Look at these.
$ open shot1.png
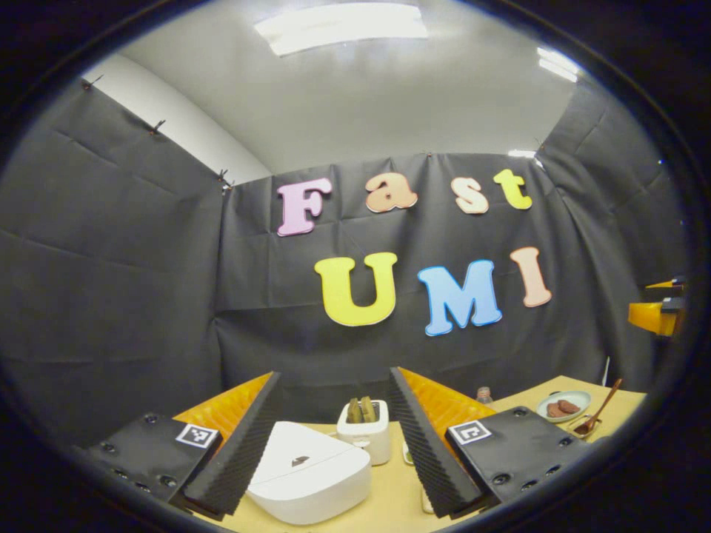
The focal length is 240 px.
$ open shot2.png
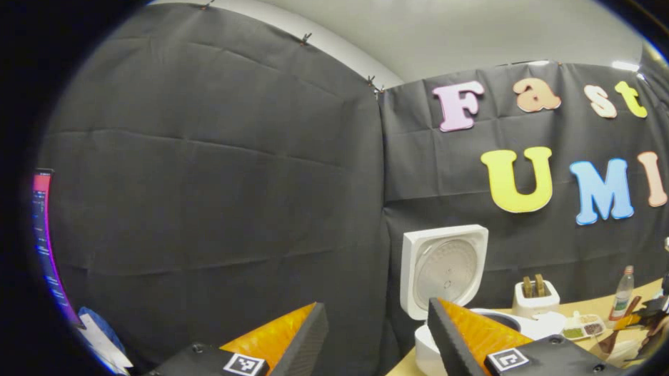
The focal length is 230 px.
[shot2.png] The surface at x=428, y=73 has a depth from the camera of 290 centimeters.
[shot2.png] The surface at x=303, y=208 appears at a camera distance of 89 centimeters.
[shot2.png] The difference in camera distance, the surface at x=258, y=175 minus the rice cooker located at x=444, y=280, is 31 centimeters.
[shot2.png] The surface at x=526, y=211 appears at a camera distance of 72 centimeters.
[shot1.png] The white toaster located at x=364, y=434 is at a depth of 41 centimeters.
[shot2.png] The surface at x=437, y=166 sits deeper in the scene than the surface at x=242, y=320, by 45 centimeters.
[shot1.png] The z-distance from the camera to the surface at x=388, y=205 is 111 centimeters.
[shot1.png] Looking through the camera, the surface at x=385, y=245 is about 104 centimeters away.
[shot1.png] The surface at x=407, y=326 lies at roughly 93 centimeters from the camera.
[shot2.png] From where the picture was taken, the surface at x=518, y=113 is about 81 centimeters away.
